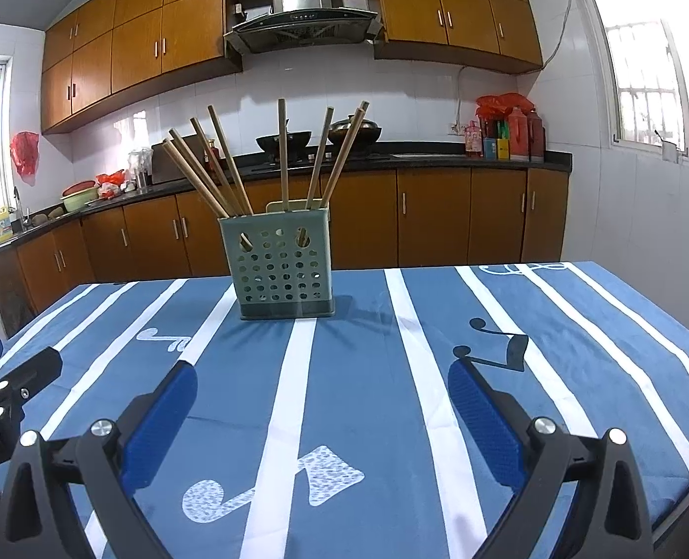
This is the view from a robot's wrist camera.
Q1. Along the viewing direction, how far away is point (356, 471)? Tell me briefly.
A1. Roughly 0.19 meters from the viewpoint.

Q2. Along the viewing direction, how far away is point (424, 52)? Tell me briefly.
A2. Roughly 1.47 meters from the viewpoint.

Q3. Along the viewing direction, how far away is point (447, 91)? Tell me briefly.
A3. Roughly 1.73 meters from the viewpoint.

